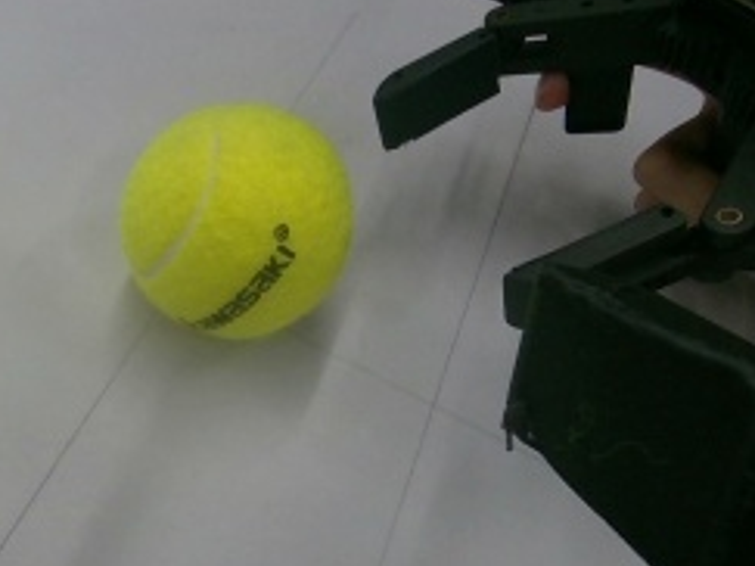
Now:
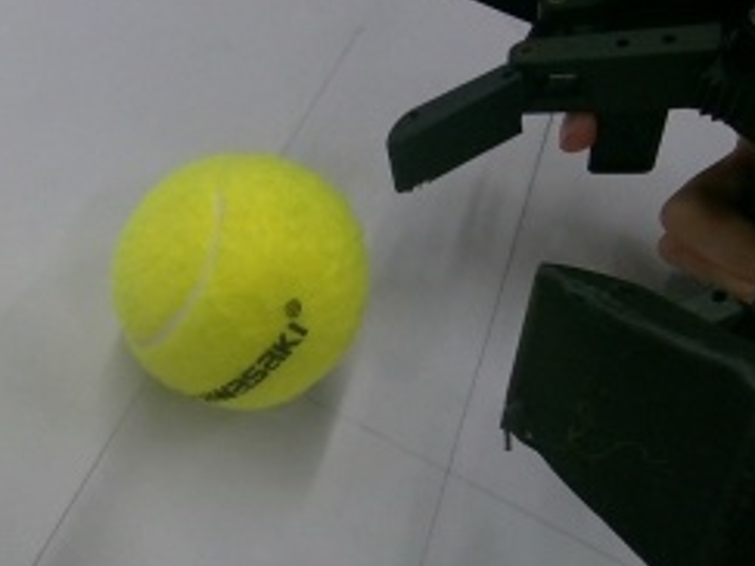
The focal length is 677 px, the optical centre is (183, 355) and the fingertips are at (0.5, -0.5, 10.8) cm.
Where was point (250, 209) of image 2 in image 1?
[242, 145]
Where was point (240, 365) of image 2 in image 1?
[235, 286]
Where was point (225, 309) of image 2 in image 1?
[220, 232]
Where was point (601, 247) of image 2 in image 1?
[584, 209]
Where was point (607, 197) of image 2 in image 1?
[587, 160]
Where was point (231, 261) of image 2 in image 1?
[226, 189]
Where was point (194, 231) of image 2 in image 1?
[192, 165]
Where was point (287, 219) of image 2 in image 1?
[276, 153]
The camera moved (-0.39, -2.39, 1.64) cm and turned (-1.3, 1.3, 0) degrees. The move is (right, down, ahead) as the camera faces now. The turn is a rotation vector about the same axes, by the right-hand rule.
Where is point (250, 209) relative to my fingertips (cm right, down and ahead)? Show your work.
In image 1: (242, 145)
Lens distortion: small
With the camera's turn undone = (242, 145) rotated by (1.3, -1.3, 0) degrees = (227, 128)
Shift in y = 128 - 209 = -81 px
Pixels from centre = 128 - 355 = -227 px
Depth = (focal length * move down - pixels from centre * move ahead) / shift = (677 * (-2.39) - (-227) * 1.64) / (-81) = (-1618.03 - (-372.28)) / (-81) = -1245.75 / (-81) = 15.4 cm
Right of the camera = (x - centre x) * depth / focal length = (250 - 183) * 15.4 / 677 = 1.5 cm
Down from the camera = (y - centre y) * depth / focal length = (209 - 355) * 15.4 / 677 = -3.3 cm
From the fingertips = (right, down, depth) - fingertips = (1.5, -3.3, 15.4) - (0.5, -0.5, 10.8) = (1.0, -2.8, 4.6) cm
Between the fingers? no
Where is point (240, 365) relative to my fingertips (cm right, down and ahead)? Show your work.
In image 1: (235, 286)
Lens distortion: small
With the camera's turn undone = (235, 286) rotated by (1.3, -1.3, 0) degrees = (220, 271)
Shift in y = 271 - 365 = -94 px
Pixels from centre = 271 - 355 = -84 px
Depth = (focal length * move down - pixels from centre * move ahead) / shift = (677 * (-2.39) - (-84) * 1.64) / (-94) = (-1618.03 - (-137.76)) / (-94) = -1480.27 / (-94) = 15.7 cm
Right of the camera = (x - centre x) * depth / focal length = (240 - 183) * 15.7 / 677 = 1.3 cm
Down from the camera = (y - centre y) * depth / focal length = (365 - 355) * 15.7 / 677 = 0.2 cm
From the fingertips = (right, down, depth) - fingertips = (1.3, 0.2, 15.7) - (0.5, -0.5, 10.8) = (0.8, 0.7, 4.9) cm
Between the fingers? no
